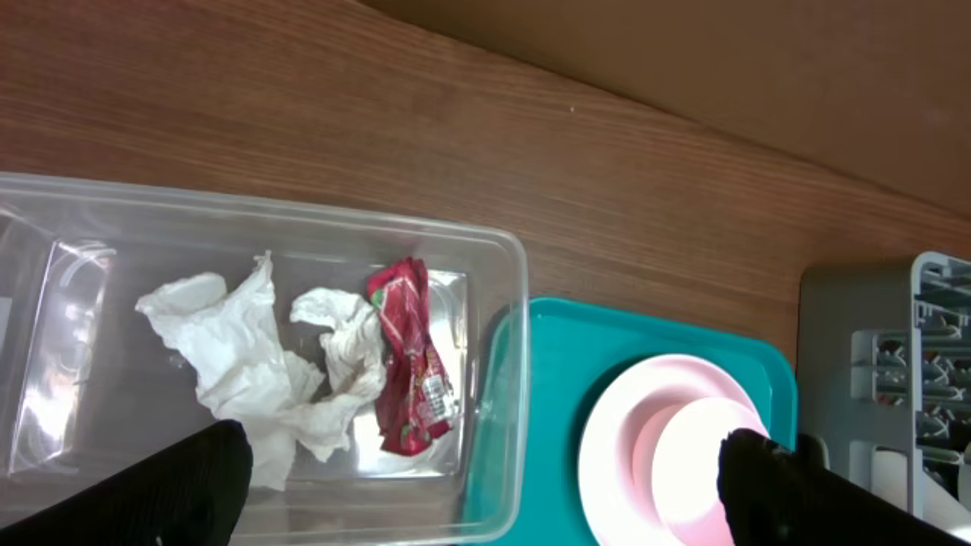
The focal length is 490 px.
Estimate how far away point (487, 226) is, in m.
0.425
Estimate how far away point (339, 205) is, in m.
0.393
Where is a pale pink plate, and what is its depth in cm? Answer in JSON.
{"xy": [669, 379], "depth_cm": 42.9}
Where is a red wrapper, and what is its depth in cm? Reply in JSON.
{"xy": [413, 407], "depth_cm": 34.2}
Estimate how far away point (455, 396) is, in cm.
38.4
